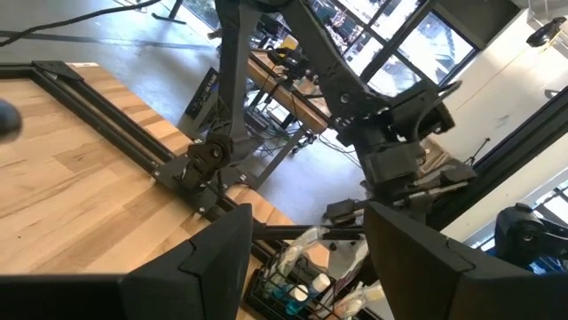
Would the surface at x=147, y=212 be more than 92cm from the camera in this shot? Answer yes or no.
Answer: No.
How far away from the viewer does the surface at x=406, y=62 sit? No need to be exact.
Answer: Around 367cm.
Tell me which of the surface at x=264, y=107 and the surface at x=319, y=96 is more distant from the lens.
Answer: The surface at x=264, y=107.
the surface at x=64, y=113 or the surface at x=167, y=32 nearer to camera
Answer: The surface at x=64, y=113.
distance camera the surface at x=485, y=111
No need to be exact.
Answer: Around 363cm.
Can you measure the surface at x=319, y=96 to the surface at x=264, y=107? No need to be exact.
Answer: Around 118cm.
